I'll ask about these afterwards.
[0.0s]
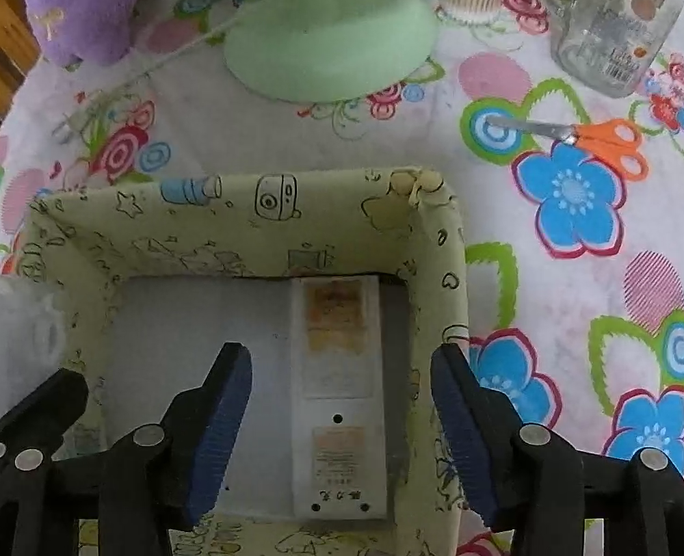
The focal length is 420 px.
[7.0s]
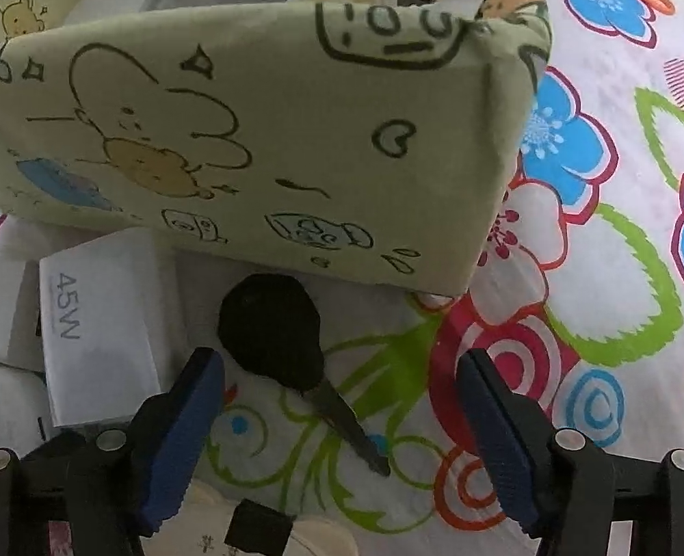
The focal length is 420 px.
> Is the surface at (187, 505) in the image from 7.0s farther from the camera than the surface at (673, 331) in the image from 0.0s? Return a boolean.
false
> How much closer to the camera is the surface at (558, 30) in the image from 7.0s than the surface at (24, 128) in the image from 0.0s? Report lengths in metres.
0.146
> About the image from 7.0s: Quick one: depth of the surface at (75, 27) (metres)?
0.043
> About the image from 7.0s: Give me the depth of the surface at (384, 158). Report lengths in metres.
0.057
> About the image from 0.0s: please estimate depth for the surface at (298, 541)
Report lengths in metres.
0.156
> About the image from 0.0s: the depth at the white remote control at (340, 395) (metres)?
0.192
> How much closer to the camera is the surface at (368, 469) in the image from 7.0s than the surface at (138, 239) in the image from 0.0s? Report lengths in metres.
0.063
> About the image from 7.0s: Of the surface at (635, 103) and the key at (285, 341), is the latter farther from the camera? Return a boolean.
false
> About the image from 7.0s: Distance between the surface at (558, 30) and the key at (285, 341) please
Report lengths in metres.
0.199
